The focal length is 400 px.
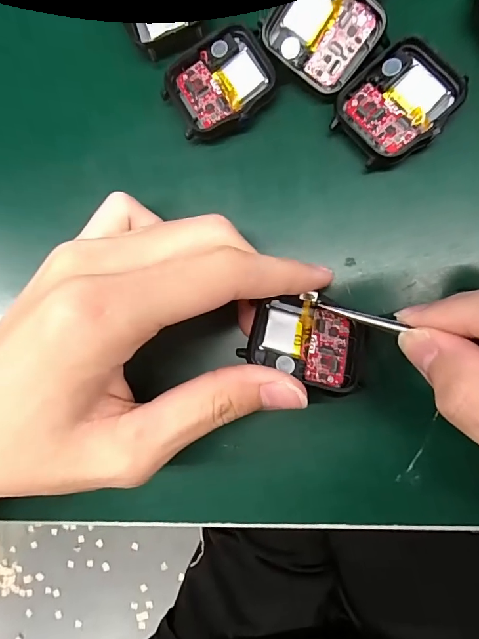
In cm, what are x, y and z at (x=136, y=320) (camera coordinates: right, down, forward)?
(-3.1, 0.0, 12.0)

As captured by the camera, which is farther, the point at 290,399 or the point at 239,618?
the point at 239,618

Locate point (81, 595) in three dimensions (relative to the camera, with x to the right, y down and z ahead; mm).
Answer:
(-391, 681, 984)

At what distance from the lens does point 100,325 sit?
0.115m

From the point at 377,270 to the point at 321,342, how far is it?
4.1cm

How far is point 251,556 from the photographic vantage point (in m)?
0.329

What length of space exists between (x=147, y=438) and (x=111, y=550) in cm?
102.6

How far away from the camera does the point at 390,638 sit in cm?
29.1

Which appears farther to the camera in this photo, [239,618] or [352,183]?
[239,618]

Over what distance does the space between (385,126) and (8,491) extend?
199 millimetres

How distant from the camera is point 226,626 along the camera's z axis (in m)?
0.306

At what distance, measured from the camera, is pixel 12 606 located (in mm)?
1020

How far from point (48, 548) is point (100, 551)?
5.55 inches

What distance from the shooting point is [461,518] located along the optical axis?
156mm

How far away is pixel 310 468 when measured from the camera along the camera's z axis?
171 millimetres

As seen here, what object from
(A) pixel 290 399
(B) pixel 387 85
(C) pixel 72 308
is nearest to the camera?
(C) pixel 72 308

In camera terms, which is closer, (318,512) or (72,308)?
(72,308)

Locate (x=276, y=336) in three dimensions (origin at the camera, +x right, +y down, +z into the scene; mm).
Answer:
(14, 6, 155)

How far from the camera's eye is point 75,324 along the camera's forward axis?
0.114m

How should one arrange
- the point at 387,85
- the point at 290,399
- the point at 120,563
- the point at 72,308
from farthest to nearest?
1. the point at 120,563
2. the point at 387,85
3. the point at 290,399
4. the point at 72,308

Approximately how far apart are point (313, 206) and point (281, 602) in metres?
0.297

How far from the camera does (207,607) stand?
0.329 meters
